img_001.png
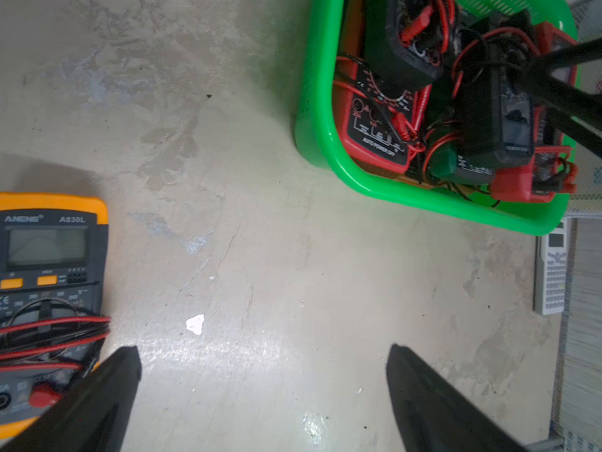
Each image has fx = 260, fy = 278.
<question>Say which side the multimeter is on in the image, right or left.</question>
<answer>left</answer>
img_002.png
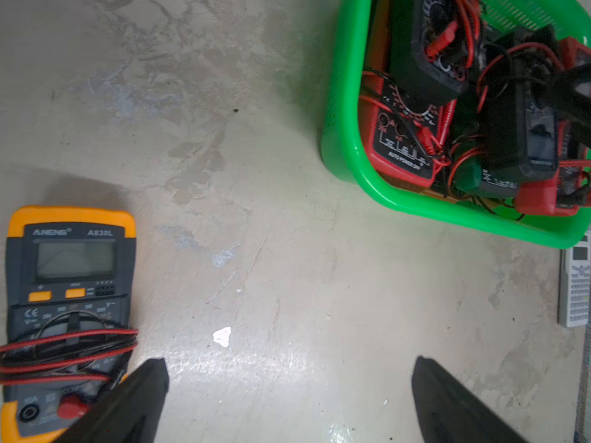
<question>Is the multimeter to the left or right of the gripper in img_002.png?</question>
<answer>left</answer>
